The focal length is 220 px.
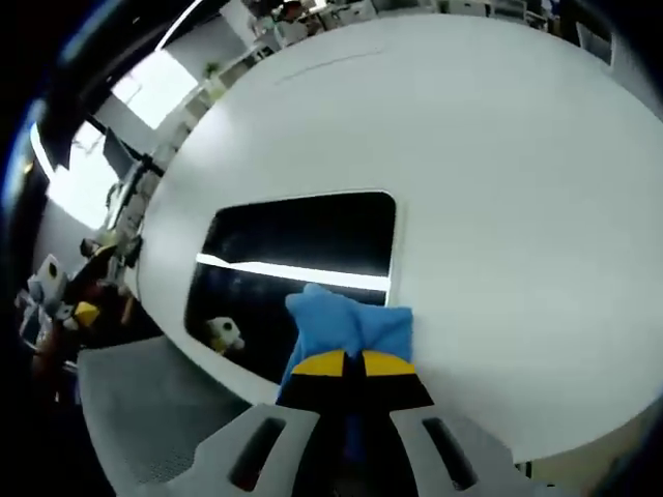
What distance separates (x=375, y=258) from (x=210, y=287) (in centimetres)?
17.5

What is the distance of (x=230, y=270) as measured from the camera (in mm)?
197

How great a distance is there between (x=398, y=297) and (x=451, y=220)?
0.07 meters

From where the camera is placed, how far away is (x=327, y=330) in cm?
11.5

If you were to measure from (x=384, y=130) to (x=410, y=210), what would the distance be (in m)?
0.10

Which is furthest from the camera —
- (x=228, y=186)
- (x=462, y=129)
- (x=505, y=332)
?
(x=228, y=186)

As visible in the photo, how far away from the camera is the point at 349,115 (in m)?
0.23

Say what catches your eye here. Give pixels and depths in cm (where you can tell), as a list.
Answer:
- blue cleaning cloth [347,324]: 11.4 cm
- grey chair seat [135,414]
- dark rectangular mirror [300,249]

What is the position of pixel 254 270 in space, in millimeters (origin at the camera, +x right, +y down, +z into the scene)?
(-79, 16, 183)

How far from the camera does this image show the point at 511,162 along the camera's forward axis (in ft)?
0.44

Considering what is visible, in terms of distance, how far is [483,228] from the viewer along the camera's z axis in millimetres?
129

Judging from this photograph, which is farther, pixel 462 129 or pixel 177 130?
pixel 177 130

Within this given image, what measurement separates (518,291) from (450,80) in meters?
0.27

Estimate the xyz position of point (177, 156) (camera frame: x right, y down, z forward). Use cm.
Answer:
(-57.2, -33.3, 54.3)

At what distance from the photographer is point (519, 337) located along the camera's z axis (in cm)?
9.5

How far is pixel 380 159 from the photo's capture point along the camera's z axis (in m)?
0.18

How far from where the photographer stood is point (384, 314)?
4.58 inches

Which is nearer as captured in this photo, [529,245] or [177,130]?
[529,245]
